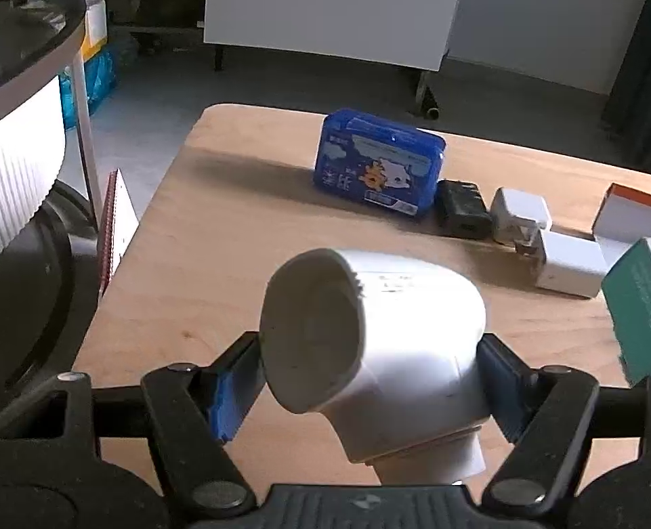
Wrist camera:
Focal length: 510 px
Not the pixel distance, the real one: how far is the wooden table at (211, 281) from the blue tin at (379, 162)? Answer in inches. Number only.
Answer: 5.0
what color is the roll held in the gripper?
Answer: The roll is white.
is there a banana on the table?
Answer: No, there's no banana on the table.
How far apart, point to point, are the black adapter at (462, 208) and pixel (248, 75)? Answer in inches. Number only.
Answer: 44.4
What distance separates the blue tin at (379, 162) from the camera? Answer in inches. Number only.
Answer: 12.4
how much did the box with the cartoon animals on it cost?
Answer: Can't tell what it cost from the photo.
